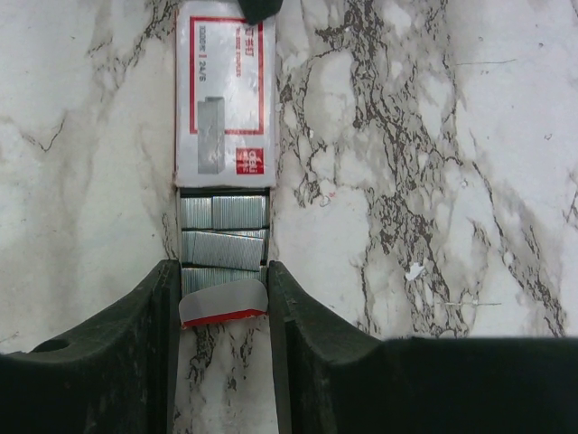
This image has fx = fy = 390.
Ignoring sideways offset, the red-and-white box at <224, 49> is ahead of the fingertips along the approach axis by 2.2 inches.
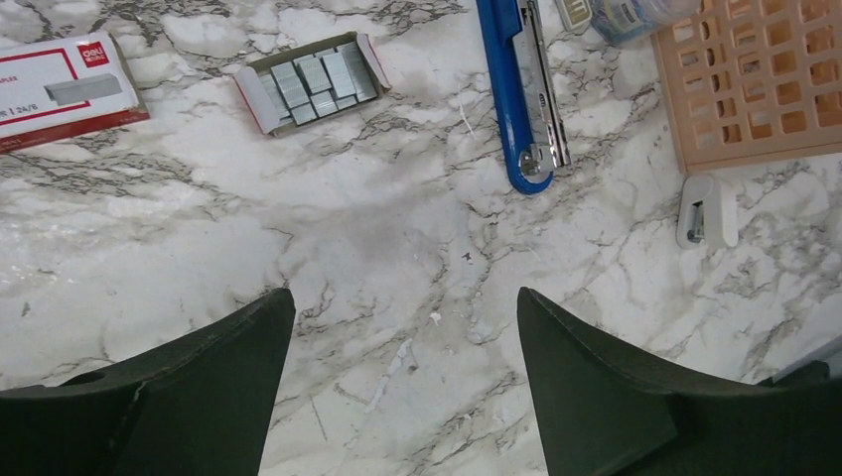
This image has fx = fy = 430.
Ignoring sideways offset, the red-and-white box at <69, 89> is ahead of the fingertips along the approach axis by 3.9 inches.
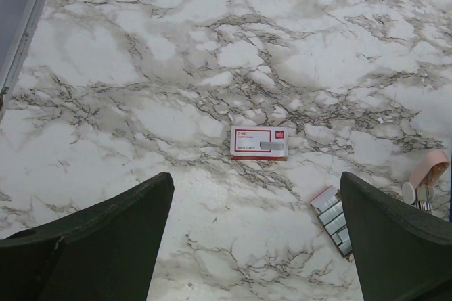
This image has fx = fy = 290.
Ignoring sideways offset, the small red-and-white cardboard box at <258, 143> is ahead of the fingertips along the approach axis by 5.5 inches.
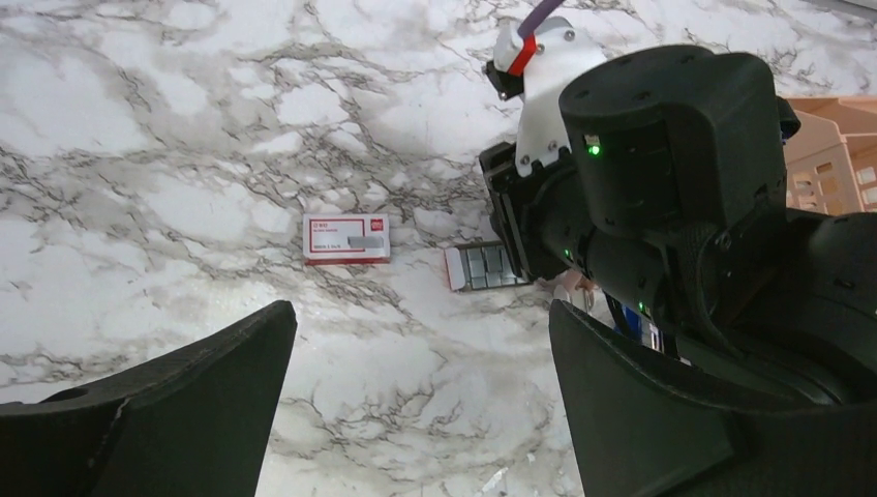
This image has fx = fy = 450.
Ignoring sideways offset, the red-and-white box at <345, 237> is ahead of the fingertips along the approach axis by 6.2 inches.
